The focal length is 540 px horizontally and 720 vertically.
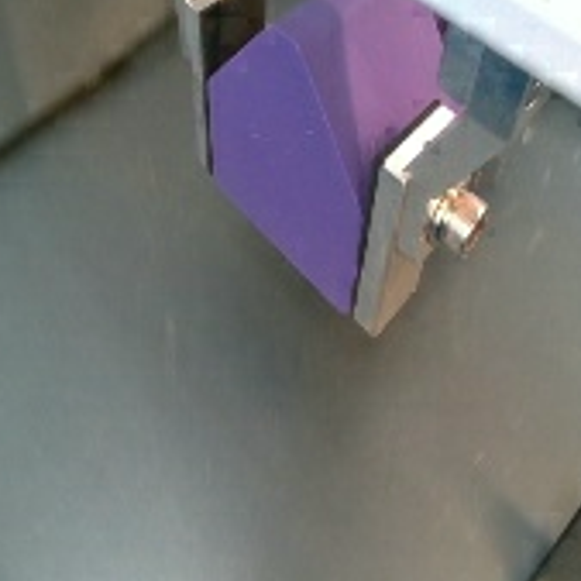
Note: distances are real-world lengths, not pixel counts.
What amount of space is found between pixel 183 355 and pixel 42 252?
6.1 cm

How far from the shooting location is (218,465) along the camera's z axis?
0.15 meters

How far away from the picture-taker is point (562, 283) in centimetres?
19.3

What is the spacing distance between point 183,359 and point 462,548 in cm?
9.2

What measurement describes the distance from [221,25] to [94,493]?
104 millimetres

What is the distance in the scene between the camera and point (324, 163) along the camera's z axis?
0.426 feet

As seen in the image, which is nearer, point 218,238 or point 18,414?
point 18,414

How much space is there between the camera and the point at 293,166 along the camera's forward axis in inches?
5.46

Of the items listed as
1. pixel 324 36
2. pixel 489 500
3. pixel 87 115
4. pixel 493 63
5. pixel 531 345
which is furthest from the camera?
pixel 87 115

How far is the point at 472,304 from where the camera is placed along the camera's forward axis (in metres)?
0.19

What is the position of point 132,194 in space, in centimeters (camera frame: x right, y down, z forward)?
(-5.9, -2.7, 20.0)

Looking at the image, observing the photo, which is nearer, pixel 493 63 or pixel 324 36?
pixel 493 63

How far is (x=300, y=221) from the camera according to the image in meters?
0.15

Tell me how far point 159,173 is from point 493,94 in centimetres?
13.9

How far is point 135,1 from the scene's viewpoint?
0.737 ft

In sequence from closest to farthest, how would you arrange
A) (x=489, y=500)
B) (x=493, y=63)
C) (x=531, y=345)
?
(x=493, y=63) → (x=489, y=500) → (x=531, y=345)

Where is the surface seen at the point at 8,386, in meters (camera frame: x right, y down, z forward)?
(-0.088, 0.022, 0.162)

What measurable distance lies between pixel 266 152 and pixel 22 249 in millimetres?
98

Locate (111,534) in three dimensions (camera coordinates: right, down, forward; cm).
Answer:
(-4.9, 5.1, 14.4)

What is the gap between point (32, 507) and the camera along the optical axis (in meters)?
0.15

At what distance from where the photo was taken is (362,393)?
16.9cm
